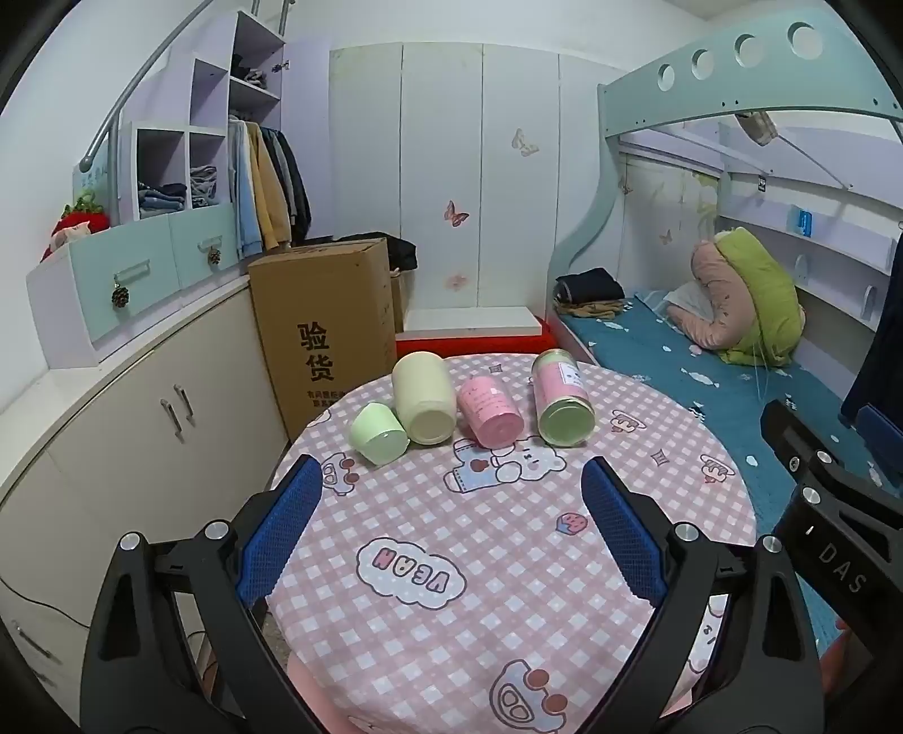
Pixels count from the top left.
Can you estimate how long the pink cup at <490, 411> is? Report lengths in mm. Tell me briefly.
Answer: I'd guess 90 millimeters.
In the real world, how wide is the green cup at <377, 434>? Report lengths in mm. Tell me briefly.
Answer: Around 68 millimeters, I'd say.
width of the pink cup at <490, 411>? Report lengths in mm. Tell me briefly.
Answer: I'd estimate 56 millimeters.
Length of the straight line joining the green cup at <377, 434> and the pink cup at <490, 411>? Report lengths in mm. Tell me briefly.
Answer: Just about 125 millimeters.
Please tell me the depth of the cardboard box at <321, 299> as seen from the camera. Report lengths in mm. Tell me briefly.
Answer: That's 1048 millimeters.
